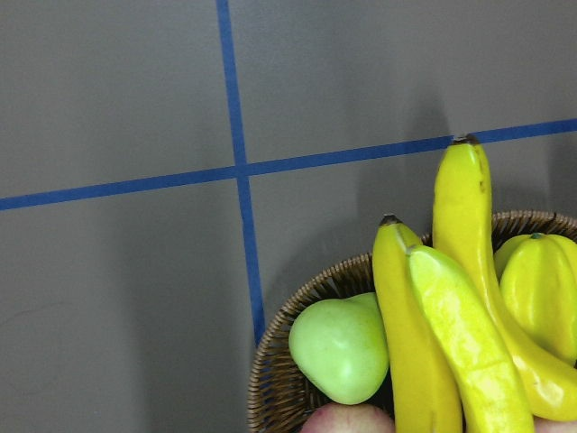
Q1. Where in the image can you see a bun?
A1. This photo doesn't show any bun.

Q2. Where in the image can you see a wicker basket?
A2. (280, 315)

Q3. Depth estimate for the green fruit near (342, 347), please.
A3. 26.6 cm

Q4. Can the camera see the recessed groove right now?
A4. no

